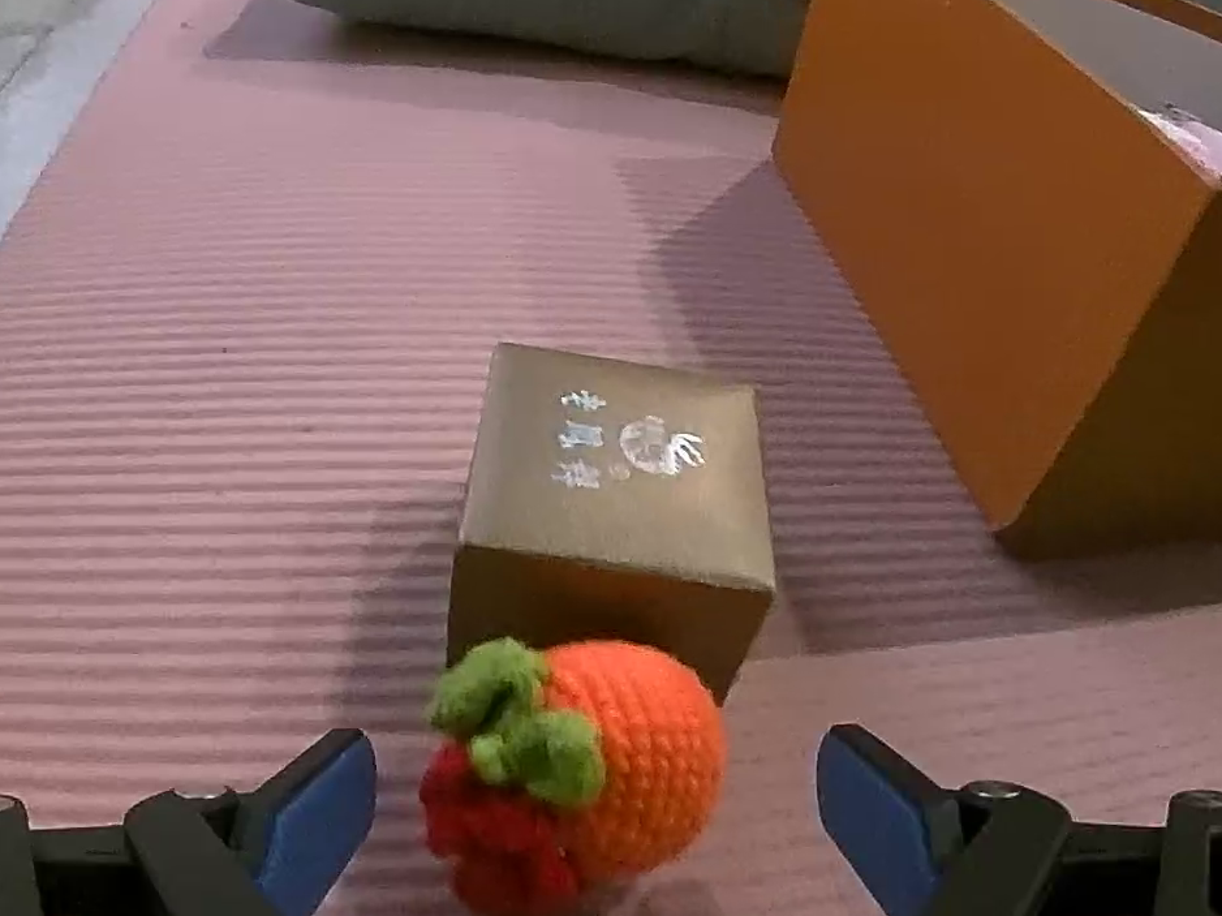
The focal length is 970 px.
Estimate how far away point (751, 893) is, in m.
0.18
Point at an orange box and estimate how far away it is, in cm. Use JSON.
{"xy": [1135, 352], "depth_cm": 19.2}
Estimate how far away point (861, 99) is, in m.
0.29
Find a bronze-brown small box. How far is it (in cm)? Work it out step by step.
Location: (614, 511)
Endpoints: (465, 500), (770, 542)
Apparent span = √((770 - 465)² + (542 - 500)²) = 308 px
True span ≈ 5.6 cm
Depth = focal length · true span / apparent span = 970 · 5.6 / 308 = 17.6 cm
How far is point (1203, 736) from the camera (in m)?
0.21
